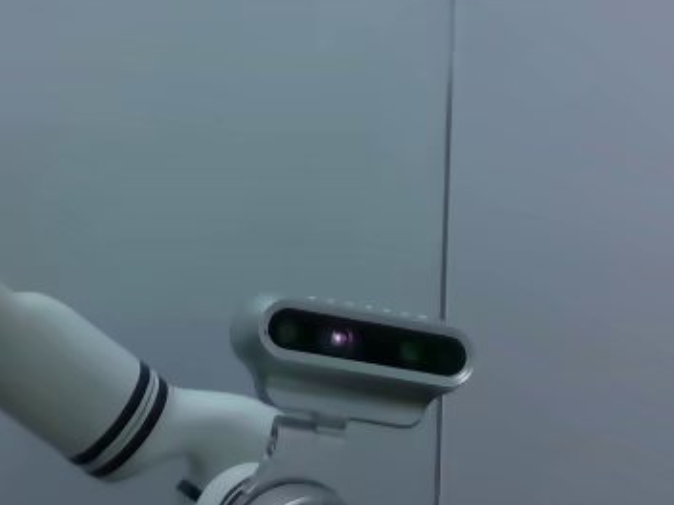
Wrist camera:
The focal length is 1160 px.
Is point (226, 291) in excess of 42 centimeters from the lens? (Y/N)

Y

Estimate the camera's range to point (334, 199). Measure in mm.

780 millimeters from the camera.

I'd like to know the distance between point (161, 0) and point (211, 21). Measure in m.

About 0.036 meters apart.

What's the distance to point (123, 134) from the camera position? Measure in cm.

Depth: 77.1 centimeters.

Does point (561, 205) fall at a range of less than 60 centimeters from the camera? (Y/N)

N

